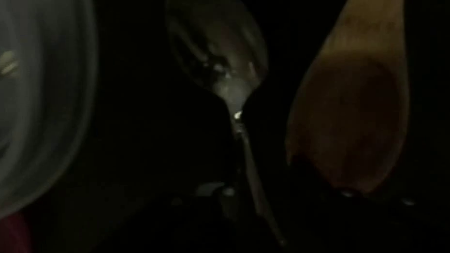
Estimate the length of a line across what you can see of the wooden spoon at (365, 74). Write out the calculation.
Physical size ≈ 3.7 cm
Edges: (316, 57), (408, 89)
Size in the image = sqrt((408 - 316)^2 + (89 - 57)^2) = 97 px
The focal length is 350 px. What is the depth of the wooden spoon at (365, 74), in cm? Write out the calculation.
Depth = focal length * physical size / size in the image = 350 * 3.7 / 97 = 13.4 cm
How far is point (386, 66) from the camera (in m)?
0.128
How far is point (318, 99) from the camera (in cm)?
13.7
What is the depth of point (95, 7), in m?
0.133
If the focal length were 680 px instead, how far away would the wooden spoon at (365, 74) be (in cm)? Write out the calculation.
Depth = focal length * physical size / size in the image = 680 * 3.7 / 97 = 25.9 cm
